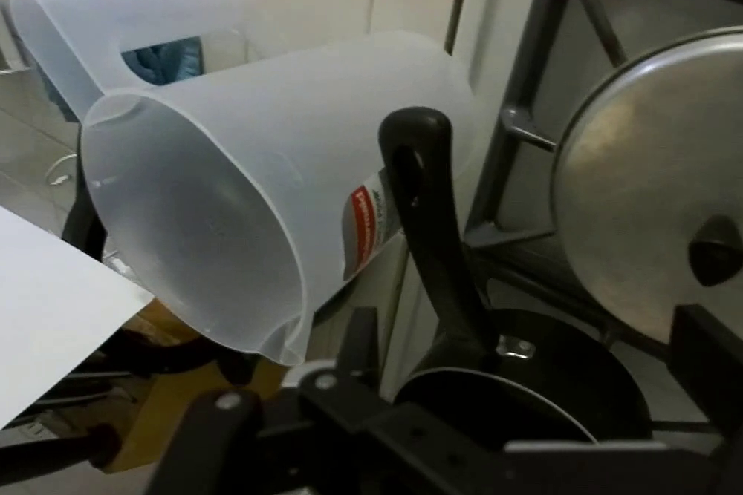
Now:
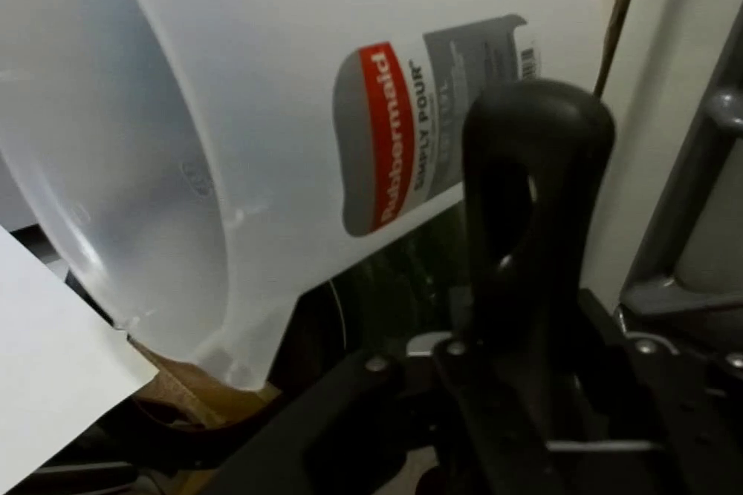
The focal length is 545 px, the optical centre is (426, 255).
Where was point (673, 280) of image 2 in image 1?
[493, 224]
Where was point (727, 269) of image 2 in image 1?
[522, 216]
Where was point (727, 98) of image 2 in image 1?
[511, 111]
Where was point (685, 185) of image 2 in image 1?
[493, 165]
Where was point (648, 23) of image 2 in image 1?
[464, 65]
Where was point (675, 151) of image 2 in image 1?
[486, 143]
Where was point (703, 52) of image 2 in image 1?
[495, 86]
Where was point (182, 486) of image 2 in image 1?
[150, 389]
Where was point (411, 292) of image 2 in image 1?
hidden
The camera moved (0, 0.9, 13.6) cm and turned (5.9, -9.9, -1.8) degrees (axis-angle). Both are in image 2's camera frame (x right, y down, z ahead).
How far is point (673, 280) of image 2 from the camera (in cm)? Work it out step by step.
In image 1: (493, 224)
Lens distortion: small
With the camera's turn undone = (493, 224) rotated by (-5.9, 9.9, 1.8) degrees = (592, 284)
Shift in x = 592 - 673 = -81 px
Pixels from centre = 592 - 426 = 166 px
Depth = (focal length × move right - pixels from centre × move ahead) / shift = (545 × 0 - 166 × 13.6) / (-81) = (0 - 2257.6) / (-81) = -2257.6 / (-81) = 27.9 cm
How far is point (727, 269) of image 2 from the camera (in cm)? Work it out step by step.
In image 1: (522, 216)
Lens distortion: small
With the camera's turn undone = (522, 216) rotated by (-5.9, 9.9, 1.8) degrees = (623, 277)
Shift in x = 623 - 727 = -104 px
Pixels from centre = 623 - 426 = 197 px
Depth = (focal length × move right - pixels from centre × move ahead) / shift = (545 × 0 - 197 × 13.6) / (-104) = (0 - 2679.2) / (-104) = -2679.2 / (-104) = 25.8 cm
